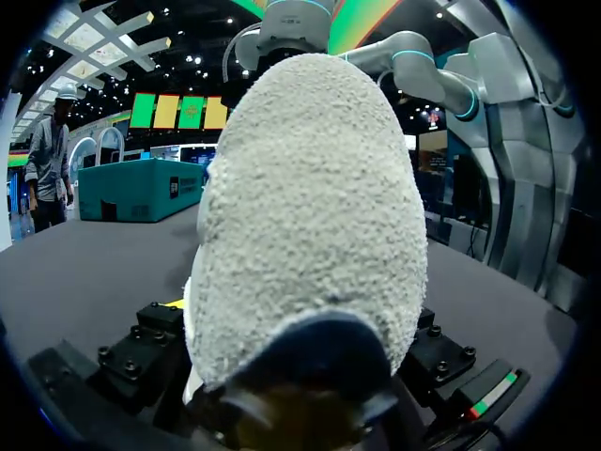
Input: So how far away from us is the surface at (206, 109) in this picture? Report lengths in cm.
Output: 436
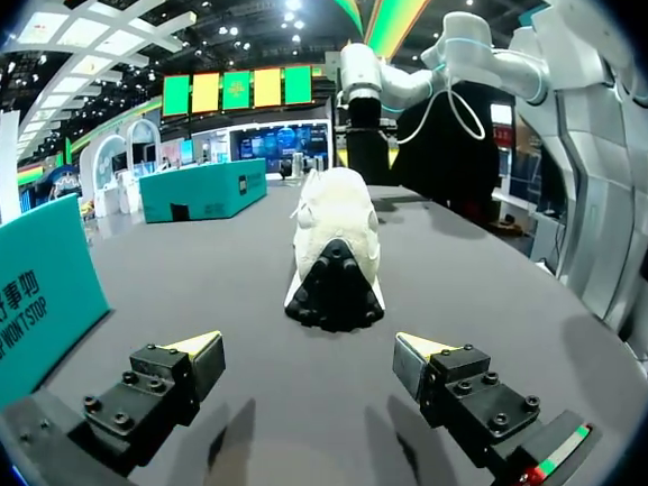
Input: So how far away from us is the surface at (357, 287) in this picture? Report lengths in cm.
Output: 18
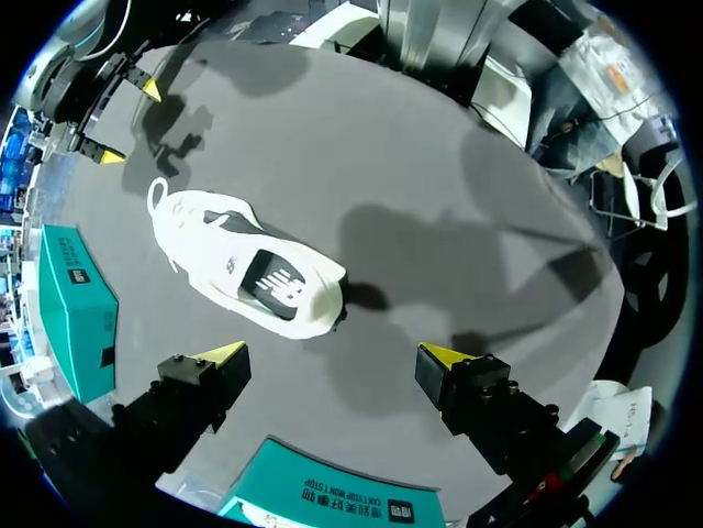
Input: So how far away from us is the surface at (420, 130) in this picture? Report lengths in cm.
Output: 28
